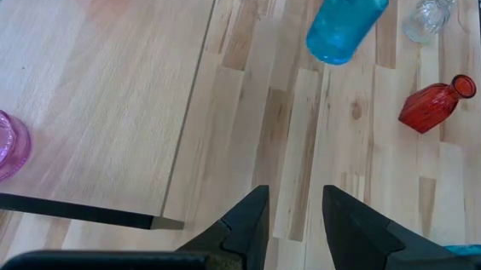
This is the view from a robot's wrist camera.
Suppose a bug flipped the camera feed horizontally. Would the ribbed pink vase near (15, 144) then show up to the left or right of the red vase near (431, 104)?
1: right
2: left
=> 1
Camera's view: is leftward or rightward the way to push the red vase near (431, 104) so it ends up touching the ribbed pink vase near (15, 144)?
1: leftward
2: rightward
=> 1
